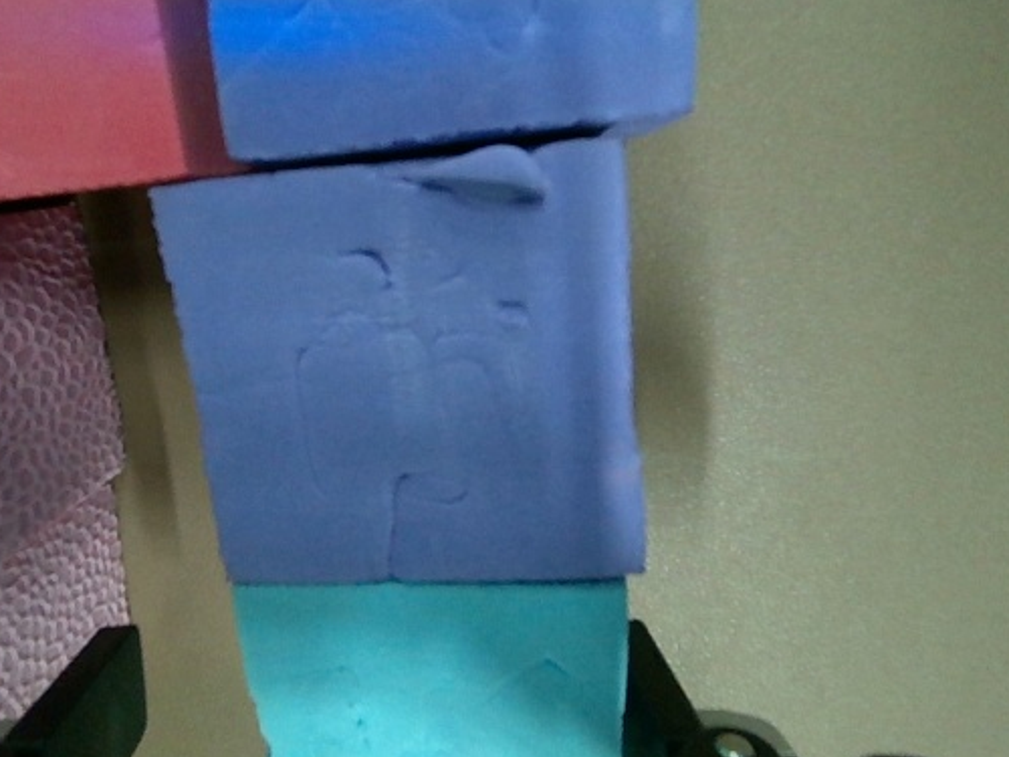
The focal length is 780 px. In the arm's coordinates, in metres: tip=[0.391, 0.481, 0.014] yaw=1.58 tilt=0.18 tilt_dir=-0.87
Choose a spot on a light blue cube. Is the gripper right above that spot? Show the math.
Light blue cube: at (442, 713)
Where the gripper would land: (375, 634)
Error right in the picture: about 0.019 m
Error up in the picture: about 0.016 m (measured parallel to the ground, though from here the point appears below the landing spot)
Picture right, in the arm's axes = (cos(yaw), sin(yaw)) = (cos(1.58), sin(1.58)) = (-0.009, 1.000)
Picture up, in the arm's axes = (-sin(yaw), cos(yaw)) = (-1.000, -0.009)
Move = error right * picture right + error up * picture up = 0.019 * (-0.009, 1.000) + 0.016 * (-1.000, -0.009) = (-0.016, 0.019) m
Goal = tip + move = (0.391, 0.481) + (-0.016, 0.019) = (0.375, 0.500) m
Distance to move = sqrt((-0.016)^2 + 0.019^2) = 0.025 m
Lined up (within 0.02 m)? 0.025 >= 0.02, so no
